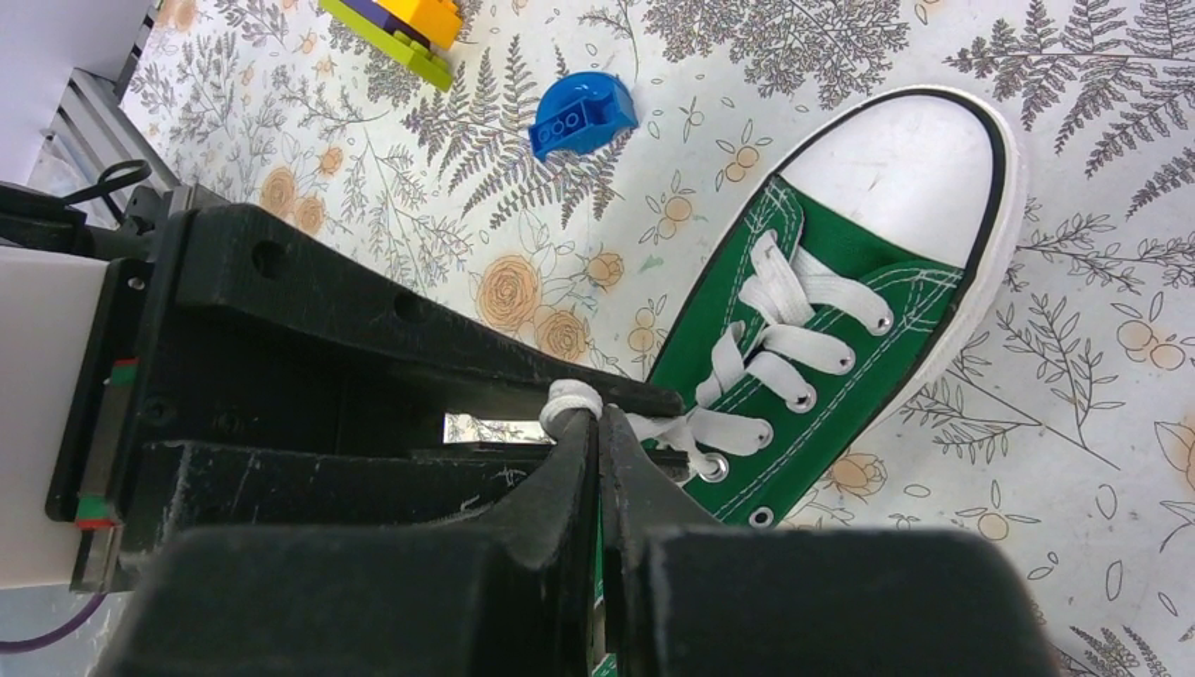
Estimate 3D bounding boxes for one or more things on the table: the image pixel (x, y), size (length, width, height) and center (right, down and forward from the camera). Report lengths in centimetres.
blue plastic object: [581, 113], [5.1, 3.9, 2.1], [-0.6, -10.7, 29.2] cm

